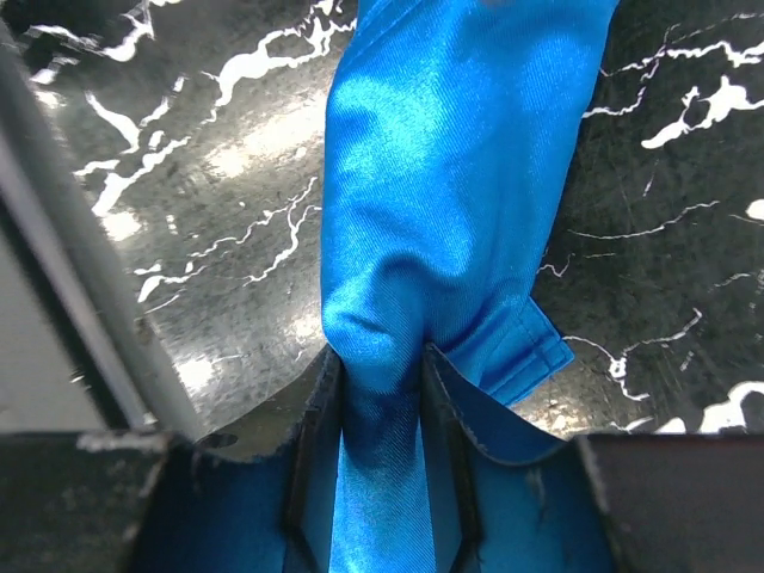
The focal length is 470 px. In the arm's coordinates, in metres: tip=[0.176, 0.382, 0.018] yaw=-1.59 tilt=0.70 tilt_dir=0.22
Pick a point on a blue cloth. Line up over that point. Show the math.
Blue cloth: at (460, 98)
Where the gripper would land: (381, 352)
Gap right in the image ≈ 0.025 m
Gap up in the image ≈ 0.071 m
Image right, in the arm's axes = (cos(yaw), sin(yaw)) = (cos(-1.59), sin(-1.59)) = (-0.019, -1.000)
Image up, in the arm's axes = (-sin(yaw), cos(yaw)) = (1.000, -0.019)
Move = gap right × image right + gap up × image up = 0.025 × (-0.019, -1.000) + 0.071 × (1.000, -0.019) = (0.071, -0.026) m
New position = tip + move = (0.176, 0.382) + (0.071, -0.026) = (0.247, 0.356) m
Distance to move = √(0.071² + (-0.026)²) = 0.076 m
Lined up to begin with (within 0.02 m)? 0.076 ≥ 0.02, so no
